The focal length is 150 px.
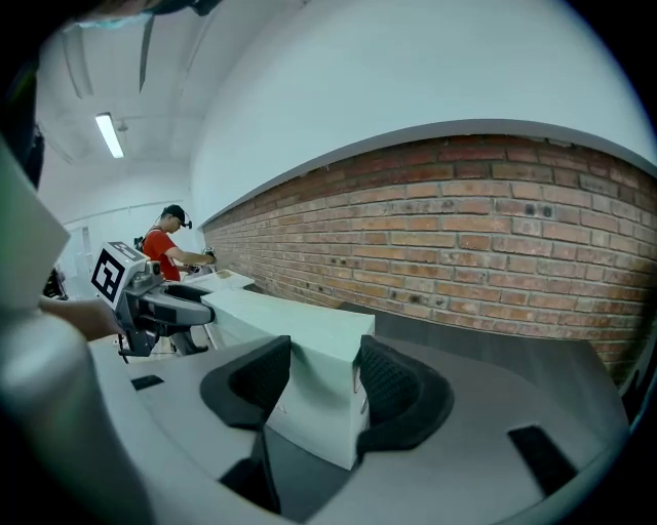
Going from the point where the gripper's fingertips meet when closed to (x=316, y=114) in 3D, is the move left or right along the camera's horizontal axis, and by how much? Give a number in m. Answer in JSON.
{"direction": "left", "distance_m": 0.037}

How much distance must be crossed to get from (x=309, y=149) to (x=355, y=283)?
633mm

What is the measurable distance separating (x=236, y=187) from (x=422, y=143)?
1228mm

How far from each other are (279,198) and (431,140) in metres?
0.872

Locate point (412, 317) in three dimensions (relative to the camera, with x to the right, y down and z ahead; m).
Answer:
(0.358, 0.250, 0.587)

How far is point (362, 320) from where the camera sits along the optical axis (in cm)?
11.5

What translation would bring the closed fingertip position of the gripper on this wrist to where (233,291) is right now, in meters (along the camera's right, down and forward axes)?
(-0.101, -0.015, 0.054)

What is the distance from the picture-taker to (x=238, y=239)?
60.87 inches

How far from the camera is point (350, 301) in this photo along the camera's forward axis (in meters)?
0.777

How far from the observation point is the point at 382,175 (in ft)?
1.782

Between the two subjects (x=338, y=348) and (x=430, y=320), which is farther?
(x=430, y=320)

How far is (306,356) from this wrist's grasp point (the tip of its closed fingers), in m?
0.020

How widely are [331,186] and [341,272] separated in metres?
0.425

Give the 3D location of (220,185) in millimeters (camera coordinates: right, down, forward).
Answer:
(-1085, -743, 1296)

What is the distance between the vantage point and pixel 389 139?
16.32 inches

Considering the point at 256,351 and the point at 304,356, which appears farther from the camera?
the point at 304,356

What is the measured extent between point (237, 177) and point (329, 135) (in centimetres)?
88.7

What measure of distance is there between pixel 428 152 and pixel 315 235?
0.632 meters

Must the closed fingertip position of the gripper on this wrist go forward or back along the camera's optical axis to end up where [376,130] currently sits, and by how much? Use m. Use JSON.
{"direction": "forward", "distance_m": 0.283}

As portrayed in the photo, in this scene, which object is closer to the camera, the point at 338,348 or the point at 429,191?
the point at 338,348

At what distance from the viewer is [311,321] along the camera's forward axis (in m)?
0.112

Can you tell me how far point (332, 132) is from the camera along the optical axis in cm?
47.9

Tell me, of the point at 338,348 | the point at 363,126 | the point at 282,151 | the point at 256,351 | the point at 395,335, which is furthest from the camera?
the point at 282,151

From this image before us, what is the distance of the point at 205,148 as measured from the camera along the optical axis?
1563 mm

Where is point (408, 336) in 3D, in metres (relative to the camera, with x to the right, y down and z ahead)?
(0.292, 0.285, 0.491)

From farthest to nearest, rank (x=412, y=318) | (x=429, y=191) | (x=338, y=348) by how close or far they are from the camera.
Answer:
(x=412, y=318) → (x=429, y=191) → (x=338, y=348)

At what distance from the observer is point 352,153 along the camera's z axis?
0.526 meters
